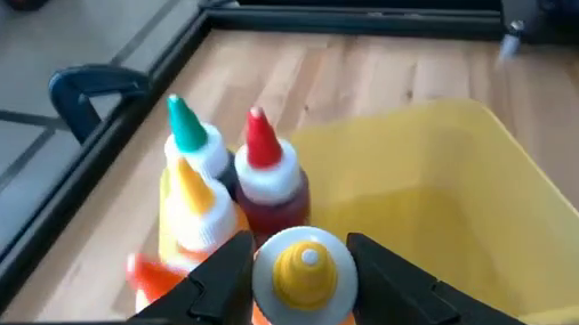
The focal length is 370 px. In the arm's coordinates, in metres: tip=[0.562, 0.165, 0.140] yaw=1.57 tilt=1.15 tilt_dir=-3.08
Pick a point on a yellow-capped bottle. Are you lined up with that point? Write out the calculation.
Yellow-capped bottle: pixel (303, 278)
Where the gripper would land if lowered vertically: (308, 253)
Gap right in the image ≈ -0.001 m
Gap up in the image ≈ -0.018 m
Image right, in the arm's axes = (cos(yaw), sin(yaw)) = (cos(1.57), sin(1.57)) = (0.001, 1.000)
Image up, in the arm's axes = (-sin(yaw), cos(yaw)) = (-1.000, 0.001)
Move = gap right × image right + gap up × image up = -0.001 × (0.001, 1.000) + (-0.018) × (-1.000, 0.001) = (0.018, -0.001) m
New position = tip + move = (0.562, 0.165) + (0.018, -0.001) = (0.580, 0.164) m
Distance to move = √(0.018² + (-0.001)²) = 0.018 m
Lined up (within 0.02 m)? 0.018 < 0.02, so yes
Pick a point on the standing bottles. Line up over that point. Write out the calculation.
Standing bottles: pixel (232, 173)
Where the gripper would land if lowered vertically: (308, 253)
Gap right in the image ≈ -0.034 m
Gap up in the image ≈ 0.066 m
Image right, in the arm's axes = (cos(yaw), sin(yaw)) = (cos(1.57), sin(1.57)) = (0.001, 1.000)
Image up, in the arm's axes = (-sin(yaw), cos(yaw)) = (-1.000, 0.001)
Move = gap right × image right + gap up × image up = -0.034 × (0.001, 1.000) + 0.066 × (-1.000, 0.001) = (-0.066, -0.034) m
New position = tip + move = (0.562, 0.165) + (-0.066, -0.034) = (0.496, 0.131) m
Distance to move = √((-0.066)² + (-0.034)²) = 0.074 m
Lined up before the move (within 0.02 m)? 0.074 ≥ 0.02, so no
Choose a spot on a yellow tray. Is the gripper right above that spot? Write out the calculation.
Yellow tray: pixel (546, 224)
Where the gripper would land if lowered vertically: (308, 253)
Gap right in the image ≈ 0.115 m
Gap up in the image ≈ 0.052 m
Image right, in the arm's axes = (cos(yaw), sin(yaw)) = (cos(1.57), sin(1.57)) = (0.001, 1.000)
Image up, in the arm's axes = (-sin(yaw), cos(yaw)) = (-1.000, 0.001)
Move = gap right × image right + gap up × image up = 0.115 × (0.001, 1.000) + 0.052 × (-1.000, 0.001) = (-0.052, 0.115) m
New position = tip + move = (0.562, 0.165) + (-0.052, 0.115) = (0.510, 0.280) m
Distance to move = √((-0.052)² + 0.115²) = 0.126 m
Lined up (within 0.02 m)? 0.126 ≥ 0.02, so no
